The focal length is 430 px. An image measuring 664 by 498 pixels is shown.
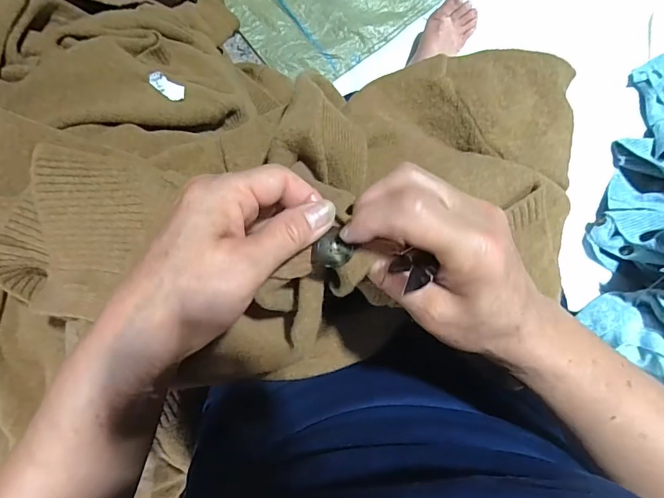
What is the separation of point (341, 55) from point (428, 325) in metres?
0.75

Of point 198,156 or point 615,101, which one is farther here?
point 615,101

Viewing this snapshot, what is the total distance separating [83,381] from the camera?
193 mm

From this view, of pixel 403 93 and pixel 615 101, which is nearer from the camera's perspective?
pixel 403 93

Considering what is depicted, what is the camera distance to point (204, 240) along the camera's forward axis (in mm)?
195

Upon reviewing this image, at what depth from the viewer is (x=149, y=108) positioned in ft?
1.47

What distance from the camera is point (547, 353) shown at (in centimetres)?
23.9

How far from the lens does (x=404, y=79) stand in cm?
39.7

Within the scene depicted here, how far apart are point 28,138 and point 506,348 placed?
0.39m

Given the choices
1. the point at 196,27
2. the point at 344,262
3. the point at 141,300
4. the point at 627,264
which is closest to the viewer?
the point at 141,300

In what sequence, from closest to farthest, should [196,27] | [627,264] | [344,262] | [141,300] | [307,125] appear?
[141,300], [344,262], [307,125], [196,27], [627,264]

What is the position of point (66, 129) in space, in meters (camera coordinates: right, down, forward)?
(-0.238, -0.107, 0.384)

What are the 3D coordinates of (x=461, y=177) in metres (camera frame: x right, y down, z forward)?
(0.092, -0.051, 0.303)

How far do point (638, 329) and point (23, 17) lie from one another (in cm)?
96.4

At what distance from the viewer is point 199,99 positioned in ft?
1.66

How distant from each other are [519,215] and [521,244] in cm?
2.5

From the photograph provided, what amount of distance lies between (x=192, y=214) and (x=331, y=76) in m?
0.73

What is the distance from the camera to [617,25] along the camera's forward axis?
83.8 cm

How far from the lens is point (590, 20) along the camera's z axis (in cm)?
85.4

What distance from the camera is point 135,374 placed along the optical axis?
0.19m

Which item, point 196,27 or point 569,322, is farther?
point 196,27

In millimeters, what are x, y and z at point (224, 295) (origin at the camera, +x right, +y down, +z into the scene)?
(-49, 21, 193)

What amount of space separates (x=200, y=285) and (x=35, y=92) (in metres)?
0.34
